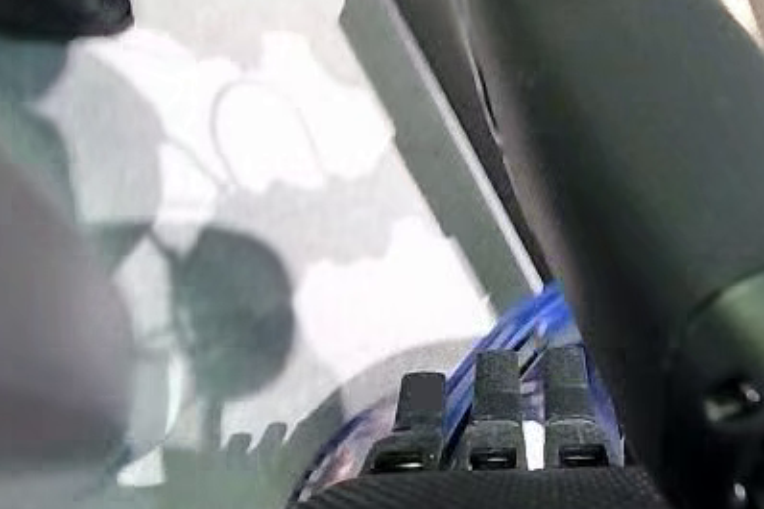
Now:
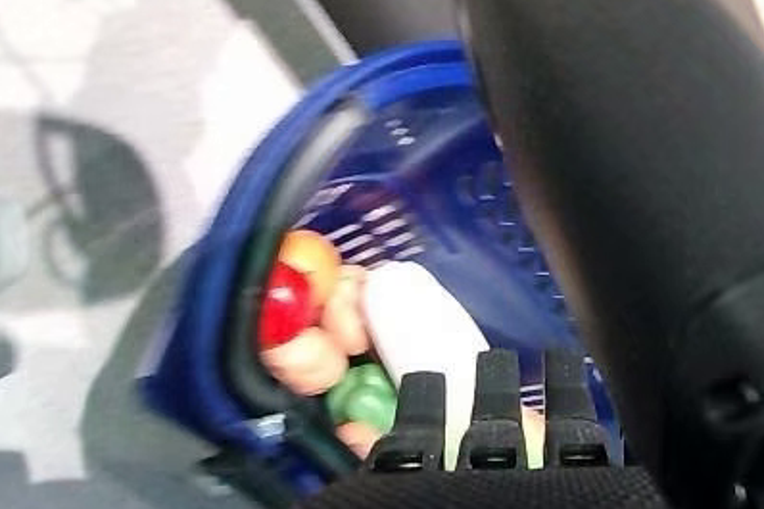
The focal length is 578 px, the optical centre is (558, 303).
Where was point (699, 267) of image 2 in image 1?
on the gripper
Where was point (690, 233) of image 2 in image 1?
on the gripper
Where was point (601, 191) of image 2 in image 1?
on the gripper
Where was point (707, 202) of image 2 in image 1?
on the gripper
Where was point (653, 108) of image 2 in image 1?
on the gripper
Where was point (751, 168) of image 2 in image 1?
on the gripper
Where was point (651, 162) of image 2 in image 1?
on the gripper
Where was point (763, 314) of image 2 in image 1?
on the gripper
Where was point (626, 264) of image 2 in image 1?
on the gripper
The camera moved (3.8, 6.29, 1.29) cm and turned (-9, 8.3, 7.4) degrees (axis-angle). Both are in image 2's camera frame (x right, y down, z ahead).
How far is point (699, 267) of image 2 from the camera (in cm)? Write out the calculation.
Same point in image 1: it moves with the camera, so can't triangulate
Depth by eye ≈ 5.4 cm
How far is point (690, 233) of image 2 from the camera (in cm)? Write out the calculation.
Same point in image 1: it moves with the camera, so can't triangulate
Depth by eye ≈ 5.5 cm
